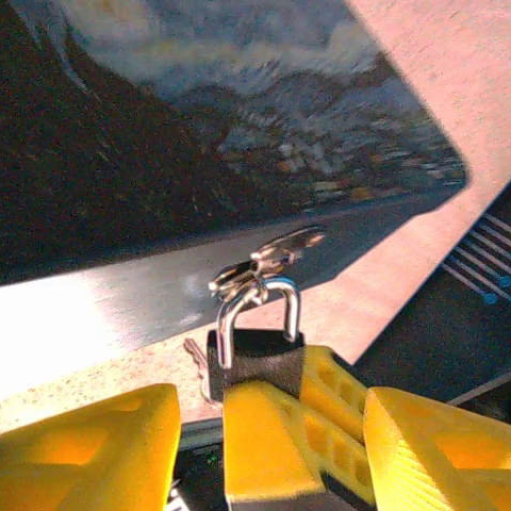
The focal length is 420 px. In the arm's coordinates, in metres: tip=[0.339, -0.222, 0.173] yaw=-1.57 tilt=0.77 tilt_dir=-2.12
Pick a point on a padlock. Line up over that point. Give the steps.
Padlock: pixel (242, 353)
Spot straight below the gripper: (35, 119)
Offset right in the image ≈ 0.010 m
Offset up in the image ≈ -0.024 m
Image right, in the arm's axes = (cos(yaw), sin(yaw)) = (cos(-1.57), sin(-1.57)) = (0.001, -1.000)
Image up, in the arm's axes = (-sin(yaw), cos(yaw)) = (1.000, 0.001)
Move = offset right × image right + offset up × image up = 0.010 × (0.001, -1.000) + (-0.024) × (1.000, 0.001) = (-0.024, -0.010) m
New position = tip + move = (0.339, -0.222) + (-0.024, -0.010) = (0.315, -0.232) m
Length of the move = √((-0.024)² + (-0.010)²) = 0.026 m
Lined up before moving (within 0.02 m)? 0.026 ≥ 0.02, so no
